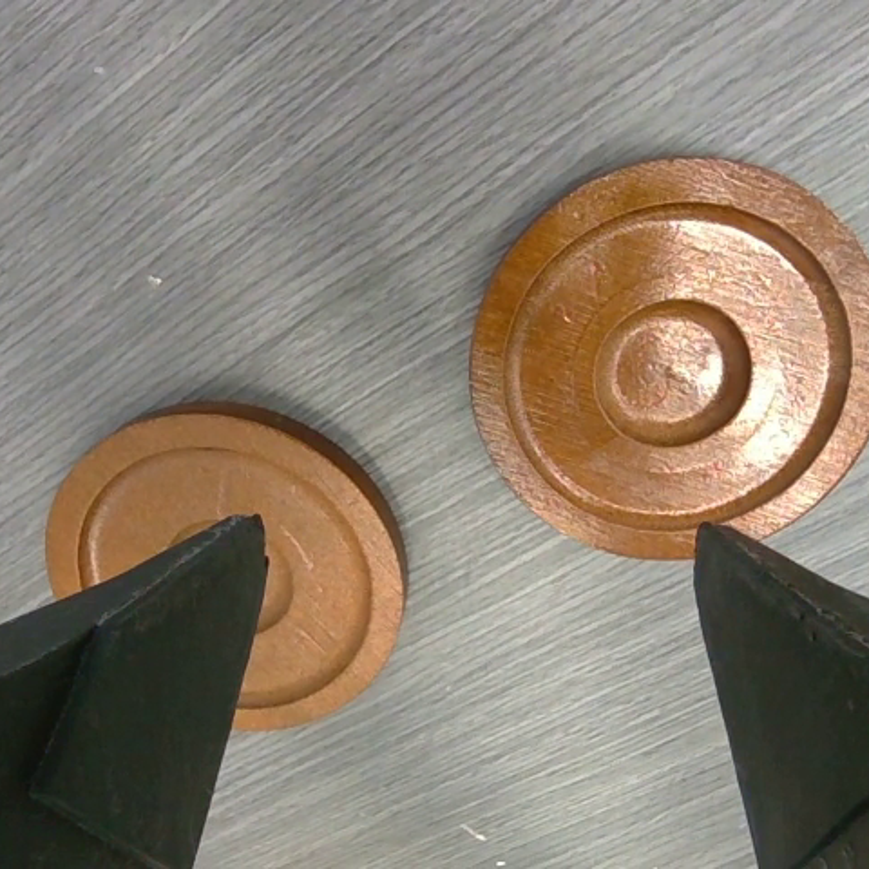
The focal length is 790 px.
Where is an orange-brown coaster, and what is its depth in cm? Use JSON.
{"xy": [205, 462], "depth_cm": 22.4}
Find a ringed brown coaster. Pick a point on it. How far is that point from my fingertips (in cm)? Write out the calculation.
Where the fingertips would meet: pixel (477, 533), depth ≈ 14.9 cm
Ringed brown coaster: pixel (679, 362), depth ≈ 21.0 cm
Forward = object depth - fingertip depth = 21.0 - 14.9 = 6.1 cm
Right of the fingertips ≈ 5.3 cm
Down from the fingertips ≈ -3.8 cm
Distance = √(forward² + right² + down²) = √(6.1² + 5.3² + (-3.8)²) = 8.9 cm
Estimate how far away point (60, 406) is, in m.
0.23
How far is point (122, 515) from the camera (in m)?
0.23
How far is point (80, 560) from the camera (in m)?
0.24
